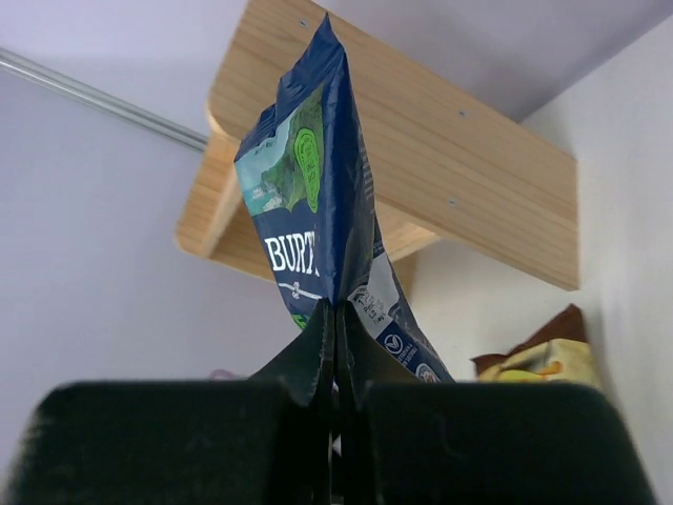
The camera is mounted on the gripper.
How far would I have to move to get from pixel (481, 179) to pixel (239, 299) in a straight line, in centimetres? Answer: 61.1
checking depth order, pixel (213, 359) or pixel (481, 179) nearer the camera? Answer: pixel (481, 179)
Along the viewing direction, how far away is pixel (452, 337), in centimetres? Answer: 70.2
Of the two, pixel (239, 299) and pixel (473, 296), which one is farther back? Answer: pixel (239, 299)
